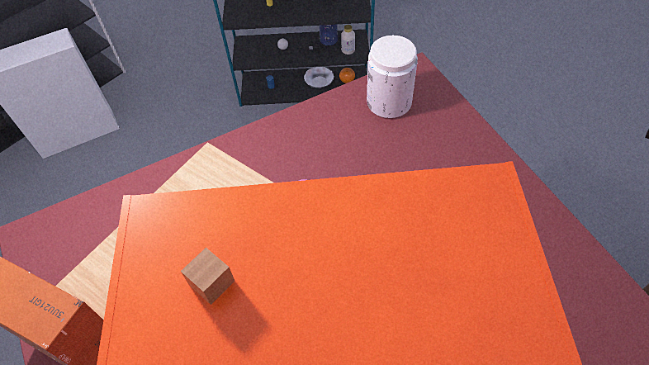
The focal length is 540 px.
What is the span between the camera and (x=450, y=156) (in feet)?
3.20

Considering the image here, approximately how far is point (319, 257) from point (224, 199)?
0.09m

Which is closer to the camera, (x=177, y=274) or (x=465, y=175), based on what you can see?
(x=177, y=274)

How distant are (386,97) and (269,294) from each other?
25.47 inches

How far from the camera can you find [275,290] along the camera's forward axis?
397 mm

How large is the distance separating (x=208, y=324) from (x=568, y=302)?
0.63m

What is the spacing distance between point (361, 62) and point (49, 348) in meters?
1.70

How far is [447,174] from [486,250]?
7.3 cm

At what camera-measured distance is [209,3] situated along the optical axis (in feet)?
8.74

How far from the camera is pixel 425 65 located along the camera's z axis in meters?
1.10

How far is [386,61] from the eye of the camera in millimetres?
924

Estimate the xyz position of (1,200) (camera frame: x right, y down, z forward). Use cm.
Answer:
(-121.3, 6.6, 206.0)

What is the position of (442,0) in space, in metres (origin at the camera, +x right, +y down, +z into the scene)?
(0.572, -0.885, 2.613)

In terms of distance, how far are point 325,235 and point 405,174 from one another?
0.284ft

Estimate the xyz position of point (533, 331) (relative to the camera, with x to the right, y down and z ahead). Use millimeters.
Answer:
(144, 103, 372)

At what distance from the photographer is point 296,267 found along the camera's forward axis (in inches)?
16.00

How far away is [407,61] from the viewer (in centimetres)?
92.2

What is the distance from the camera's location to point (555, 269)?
33.23 inches

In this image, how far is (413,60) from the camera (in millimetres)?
928
